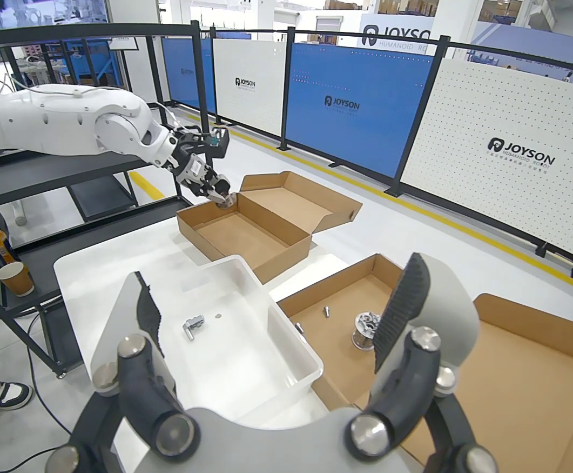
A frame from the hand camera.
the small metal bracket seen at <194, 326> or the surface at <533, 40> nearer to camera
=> The small metal bracket seen at <194, 326>
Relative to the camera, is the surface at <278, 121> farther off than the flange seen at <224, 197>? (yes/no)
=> Yes
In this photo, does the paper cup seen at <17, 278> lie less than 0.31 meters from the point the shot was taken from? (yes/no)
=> No
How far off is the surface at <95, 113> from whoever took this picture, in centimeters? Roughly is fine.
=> ~39 centimeters
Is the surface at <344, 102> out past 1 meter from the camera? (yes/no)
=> Yes
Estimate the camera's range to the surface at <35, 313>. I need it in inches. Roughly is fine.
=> ~42 inches
